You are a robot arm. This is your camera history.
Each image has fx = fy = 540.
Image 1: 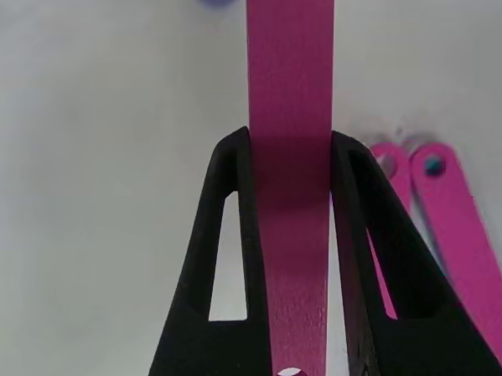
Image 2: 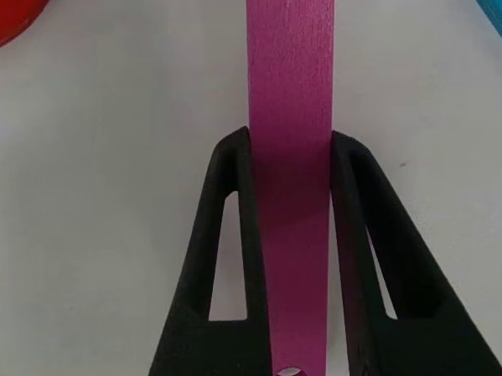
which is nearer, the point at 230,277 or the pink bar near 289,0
In the depth comparison of the point at 230,277 and the pink bar near 289,0, the closer one is the pink bar near 289,0.

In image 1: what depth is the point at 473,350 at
The depth of the point at 473,350 is 7.6 cm.

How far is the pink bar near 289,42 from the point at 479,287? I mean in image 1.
In the real scene, the pink bar near 289,42 and the point at 479,287 are separated by 14.6 cm, point to point.

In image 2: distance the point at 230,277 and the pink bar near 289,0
The estimated distance from the pink bar near 289,0 to the point at 230,277 is 7.5 cm.

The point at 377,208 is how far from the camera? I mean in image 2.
The camera sees the point at 377,208 at a depth of 10.8 cm.

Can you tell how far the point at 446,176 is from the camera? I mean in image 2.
The distance from the camera to the point at 446,176 is 15.7 cm.

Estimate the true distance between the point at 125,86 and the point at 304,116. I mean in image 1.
The distance of the point at 125,86 from the point at 304,116 is about 10.3 cm.

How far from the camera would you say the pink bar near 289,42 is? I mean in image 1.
Looking through the camera, the pink bar near 289,42 is about 11.3 cm away.

